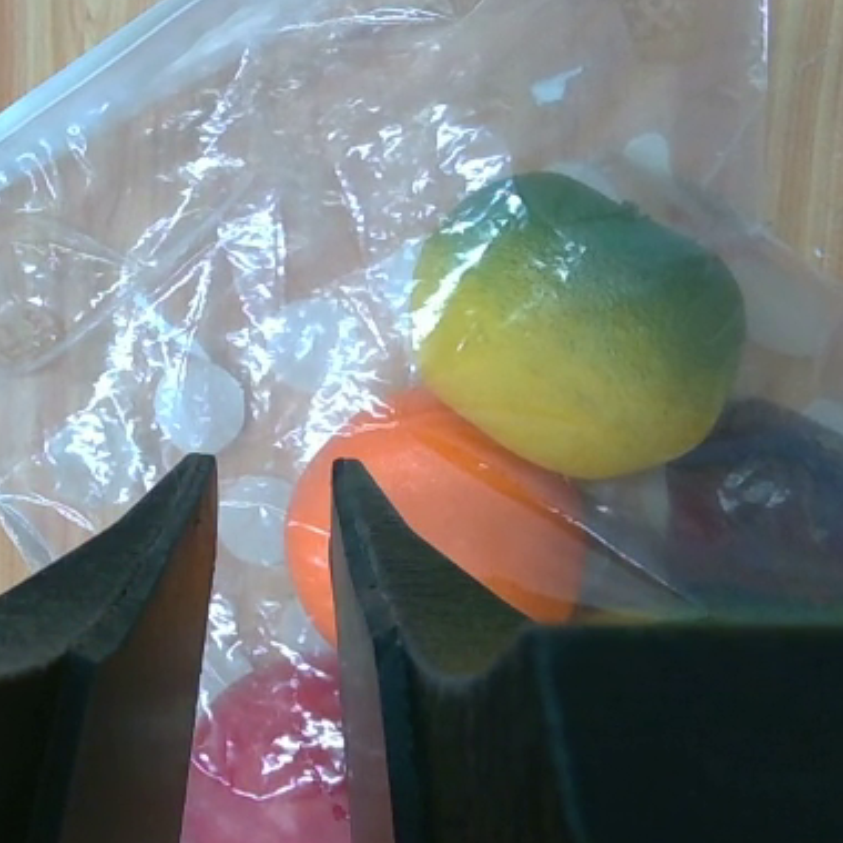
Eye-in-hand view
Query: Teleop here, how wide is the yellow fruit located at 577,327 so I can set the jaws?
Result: 6.9 cm
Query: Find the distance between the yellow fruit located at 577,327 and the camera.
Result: 16.9 cm
